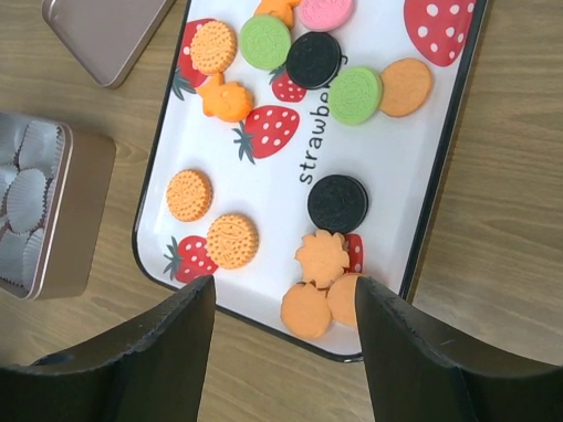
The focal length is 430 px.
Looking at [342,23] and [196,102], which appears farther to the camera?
[196,102]

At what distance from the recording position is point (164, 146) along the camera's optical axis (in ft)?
1.377

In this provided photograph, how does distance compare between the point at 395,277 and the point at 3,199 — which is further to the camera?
the point at 3,199

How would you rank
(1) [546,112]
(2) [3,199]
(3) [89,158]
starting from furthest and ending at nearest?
1. (2) [3,199]
2. (3) [89,158]
3. (1) [546,112]

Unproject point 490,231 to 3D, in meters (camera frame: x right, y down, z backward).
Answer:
(0.141, 0.014, -0.288)

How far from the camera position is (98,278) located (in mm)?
465

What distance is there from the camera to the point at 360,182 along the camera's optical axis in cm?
33.1

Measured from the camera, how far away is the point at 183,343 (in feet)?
0.351

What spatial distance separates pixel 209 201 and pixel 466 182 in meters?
0.216

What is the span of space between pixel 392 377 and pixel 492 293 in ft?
0.711

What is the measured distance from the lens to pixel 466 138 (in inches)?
11.82

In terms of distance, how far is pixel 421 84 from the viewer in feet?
1.003

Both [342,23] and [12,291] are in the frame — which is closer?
[342,23]

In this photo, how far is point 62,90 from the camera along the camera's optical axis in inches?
20.47

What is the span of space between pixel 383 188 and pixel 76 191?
305 millimetres

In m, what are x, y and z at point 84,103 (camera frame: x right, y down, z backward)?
(-0.227, -0.124, -0.499)

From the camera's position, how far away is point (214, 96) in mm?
388

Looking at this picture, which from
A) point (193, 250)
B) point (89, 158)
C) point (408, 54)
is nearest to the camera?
point (408, 54)

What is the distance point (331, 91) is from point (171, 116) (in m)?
0.165

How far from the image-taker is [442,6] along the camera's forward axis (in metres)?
0.310

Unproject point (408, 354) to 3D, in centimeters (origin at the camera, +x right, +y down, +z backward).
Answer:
(2.6, 3.0, -8.9)

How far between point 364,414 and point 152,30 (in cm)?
41.2

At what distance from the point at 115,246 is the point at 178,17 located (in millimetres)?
246
